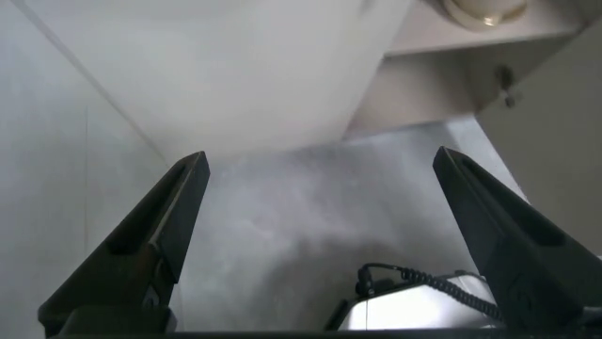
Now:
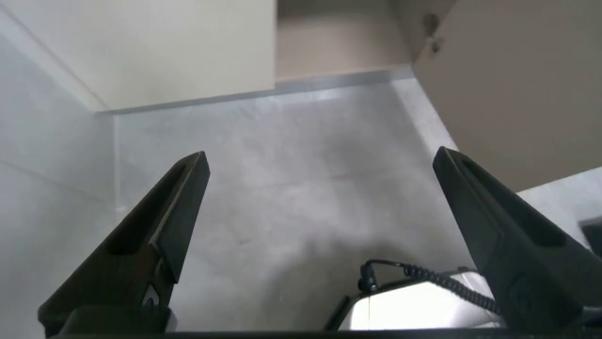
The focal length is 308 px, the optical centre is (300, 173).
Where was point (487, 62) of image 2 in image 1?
[580, 127]
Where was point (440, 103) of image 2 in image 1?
[510, 155]
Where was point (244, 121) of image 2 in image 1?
[300, 170]
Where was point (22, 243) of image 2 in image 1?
out of view
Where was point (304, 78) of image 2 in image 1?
[369, 130]
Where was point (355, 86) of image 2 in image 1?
[409, 129]
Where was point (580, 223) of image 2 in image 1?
out of view
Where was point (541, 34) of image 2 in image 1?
out of view
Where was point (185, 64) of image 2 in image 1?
[265, 133]
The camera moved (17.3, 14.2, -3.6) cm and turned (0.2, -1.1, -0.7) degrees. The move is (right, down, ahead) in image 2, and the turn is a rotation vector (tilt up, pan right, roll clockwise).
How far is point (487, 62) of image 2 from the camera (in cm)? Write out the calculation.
Same point in image 1: (580, 127)
Lens distortion: small
With the camera's turn undone = (580, 127) rotated by (-0.2, 1.1, 0.7) degrees = (591, 131)
Parallax in x = 591 - 487 = 104 px
Pixels from centre = 591 - 300 = 291 px
Depth = (focal length * move right - pixels from centre * move ahead) / parallax = (308 * 17.3 - 291 * (-3.6)) / 104 = (5328.4 - (-1047.6)) / 104 = 6376 / 104 = 61.3 cm
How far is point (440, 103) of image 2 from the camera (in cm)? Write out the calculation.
Same point in image 1: (510, 155)
Lens distortion: small
With the camera's turn undone = (510, 155) rotated by (-0.2, 1.1, 0.7) degrees = (519, 158)
Parallax in x = 519 - 440 = 79 px
Pixels from centre = 519 - 300 = 219 px
Depth = (focal length * move right - pixels from centre * move ahead) / parallax = (308 * 17.3 - 219 * (-3.6)) / 79 = (5328.4 - (-788.4)) / 79 = 6116.8 / 79 = 77.4 cm
